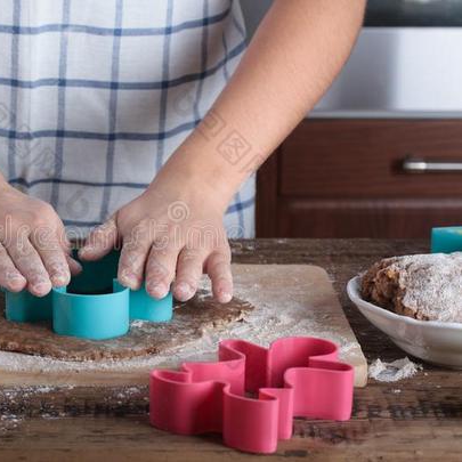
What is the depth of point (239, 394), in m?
1.127
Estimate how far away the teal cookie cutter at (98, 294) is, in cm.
126.5
